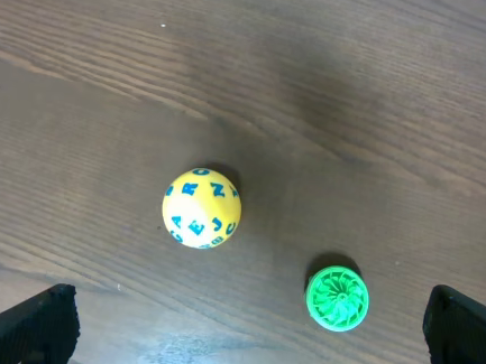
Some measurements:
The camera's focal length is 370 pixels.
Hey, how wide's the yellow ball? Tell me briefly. Probably around 2.4 inches.
